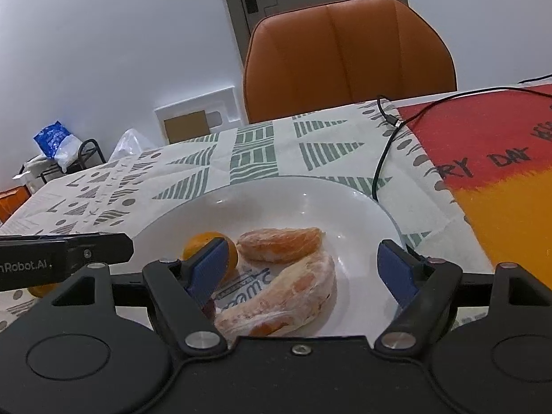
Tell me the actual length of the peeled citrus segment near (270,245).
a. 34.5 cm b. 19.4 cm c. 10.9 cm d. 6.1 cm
d
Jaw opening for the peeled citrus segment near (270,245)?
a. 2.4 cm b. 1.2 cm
a
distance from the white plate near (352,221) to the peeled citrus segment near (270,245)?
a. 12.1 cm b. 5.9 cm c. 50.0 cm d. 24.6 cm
b
